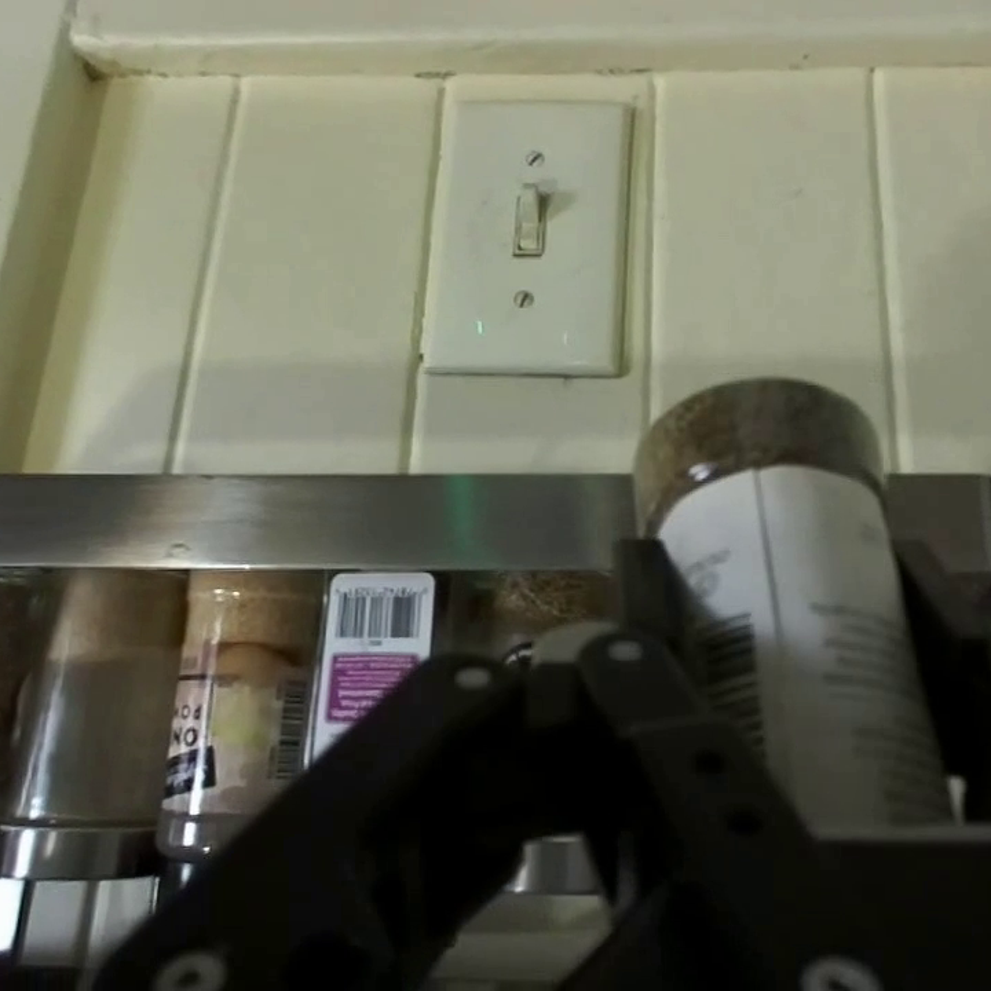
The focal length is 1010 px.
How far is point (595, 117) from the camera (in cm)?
38.4
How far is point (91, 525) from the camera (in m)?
0.25
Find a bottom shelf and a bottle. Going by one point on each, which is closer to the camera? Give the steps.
Bottom shelf: at (218, 523), depth ≈ 25.1 cm
Bottle: at (837, 688), depth ≈ 13.4 cm
Depths: 13.4 < 25.1
Answer: bottle
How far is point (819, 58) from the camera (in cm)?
38.7
